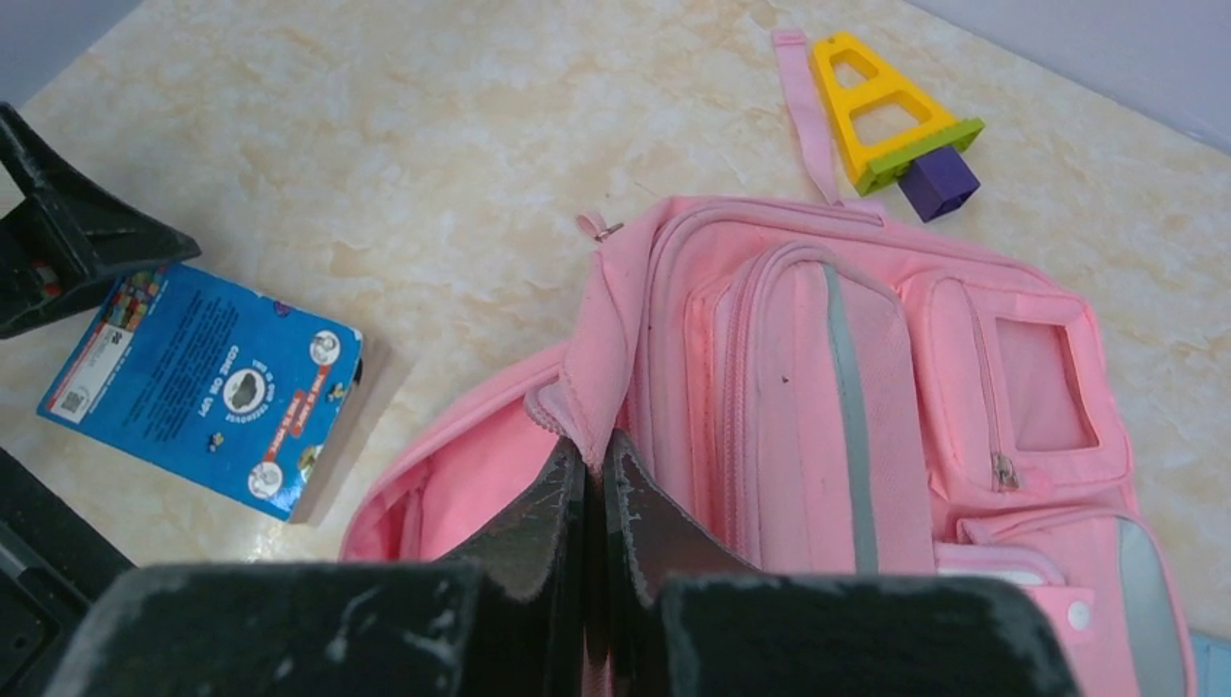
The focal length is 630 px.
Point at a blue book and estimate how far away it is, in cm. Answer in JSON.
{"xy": [206, 378], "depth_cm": 41.7}
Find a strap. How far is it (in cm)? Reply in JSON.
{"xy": [809, 119], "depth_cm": 49.9}
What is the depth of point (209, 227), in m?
0.479
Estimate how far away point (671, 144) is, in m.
0.496
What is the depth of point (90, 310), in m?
0.455
